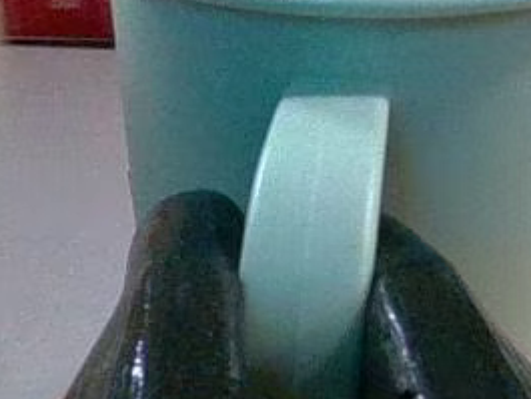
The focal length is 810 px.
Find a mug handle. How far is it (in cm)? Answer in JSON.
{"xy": [307, 255], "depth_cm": 7.2}
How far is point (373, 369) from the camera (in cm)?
6.8
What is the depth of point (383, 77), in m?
0.09
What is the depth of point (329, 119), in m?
0.09
